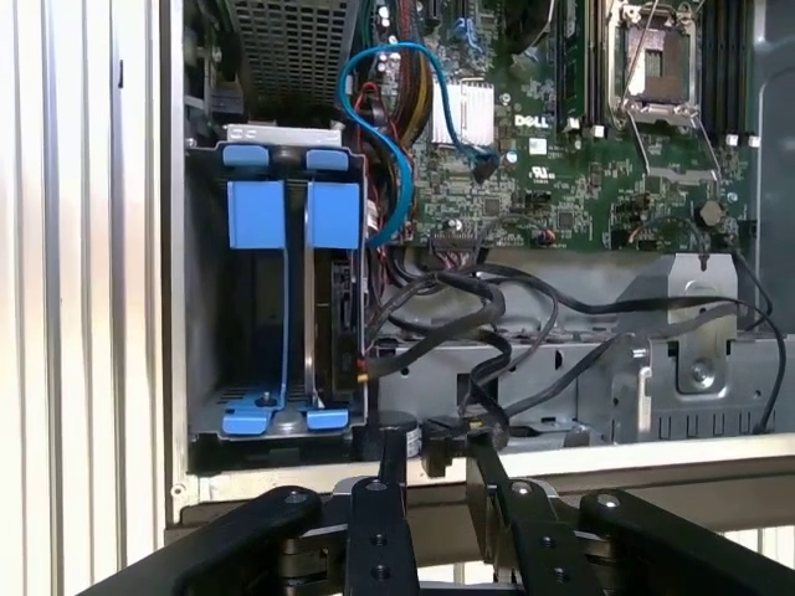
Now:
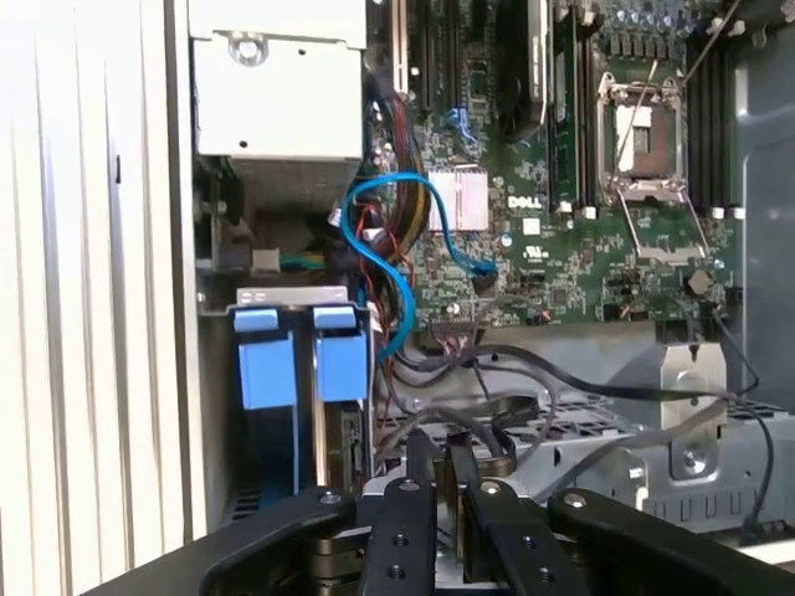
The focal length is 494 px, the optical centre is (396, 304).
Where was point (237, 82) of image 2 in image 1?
out of view
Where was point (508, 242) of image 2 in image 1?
[514, 159]
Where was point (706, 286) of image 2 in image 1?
[718, 217]
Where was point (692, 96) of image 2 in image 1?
[708, 21]
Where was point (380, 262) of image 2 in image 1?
[377, 132]
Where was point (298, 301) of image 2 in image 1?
[291, 141]
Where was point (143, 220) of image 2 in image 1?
[145, 122]
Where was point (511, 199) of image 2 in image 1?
[517, 117]
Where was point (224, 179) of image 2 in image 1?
[220, 31]
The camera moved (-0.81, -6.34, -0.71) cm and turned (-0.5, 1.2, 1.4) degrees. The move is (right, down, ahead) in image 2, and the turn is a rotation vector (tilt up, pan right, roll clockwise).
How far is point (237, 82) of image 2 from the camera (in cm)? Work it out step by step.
Same point in image 1: out of view, so can't triangulate
Depth ≈ 18.3 cm
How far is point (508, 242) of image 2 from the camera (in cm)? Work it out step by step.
Same point in image 1: (514, 159)
Lens distortion: small
Without the rotation = (514, 159) rotated by (0.5, -1.2, -1.4) degrees = (500, 152)
Parallax in y = 152 - 242 = -90 px
Pixels from centre = 152 - 304 = -152 px
Depth = (focal length * move down - pixels from centre * move ahead) / parallax = (494 * (-6.34) - (-152) * (-0.71)) / (-90) = (-3131.96 - 107.92) / (-90) = -3239.88 / (-90) = 36.0 cm
